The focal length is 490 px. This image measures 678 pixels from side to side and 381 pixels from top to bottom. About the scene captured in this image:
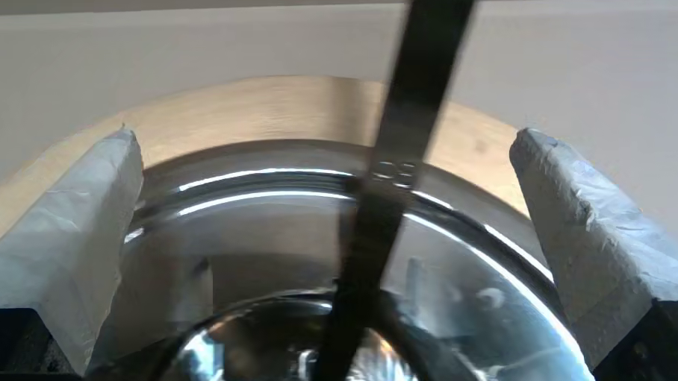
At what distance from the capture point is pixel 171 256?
16.0cm

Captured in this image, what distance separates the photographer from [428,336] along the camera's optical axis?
0.159 m

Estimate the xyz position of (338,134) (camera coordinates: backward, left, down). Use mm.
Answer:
(-181, 1, -21)

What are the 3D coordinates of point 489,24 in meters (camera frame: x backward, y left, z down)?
(-0.222, -0.066, -0.075)

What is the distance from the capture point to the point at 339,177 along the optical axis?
0.571 feet

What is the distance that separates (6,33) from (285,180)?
0.143 m

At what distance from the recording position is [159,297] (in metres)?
0.154

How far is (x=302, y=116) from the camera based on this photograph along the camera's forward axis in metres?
0.182

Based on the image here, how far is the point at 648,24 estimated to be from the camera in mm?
230

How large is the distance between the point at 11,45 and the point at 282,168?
0.133m

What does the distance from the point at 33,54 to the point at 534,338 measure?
8.63 inches

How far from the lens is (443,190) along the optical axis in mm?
176

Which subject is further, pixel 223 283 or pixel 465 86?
pixel 465 86

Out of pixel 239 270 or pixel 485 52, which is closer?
pixel 239 270

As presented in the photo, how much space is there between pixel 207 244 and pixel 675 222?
0.170 metres

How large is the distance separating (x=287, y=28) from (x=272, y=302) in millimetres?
120

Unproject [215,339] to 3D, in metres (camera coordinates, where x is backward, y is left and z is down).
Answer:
(-0.149, 0.039, 0.047)

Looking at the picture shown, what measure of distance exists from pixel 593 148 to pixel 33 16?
243mm

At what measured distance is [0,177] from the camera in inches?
6.59

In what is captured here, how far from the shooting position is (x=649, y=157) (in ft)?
0.661
